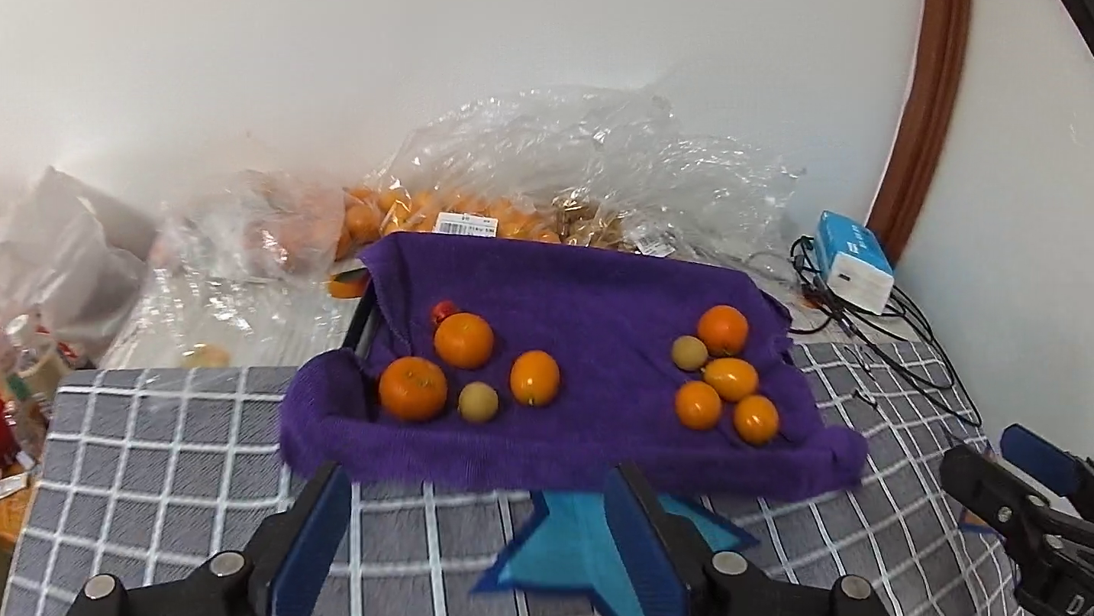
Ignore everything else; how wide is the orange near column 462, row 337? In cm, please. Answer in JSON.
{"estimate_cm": 4.0}

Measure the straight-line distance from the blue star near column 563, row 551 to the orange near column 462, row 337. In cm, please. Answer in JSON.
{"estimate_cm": 14.9}

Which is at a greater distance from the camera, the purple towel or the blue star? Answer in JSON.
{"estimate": "purple towel"}

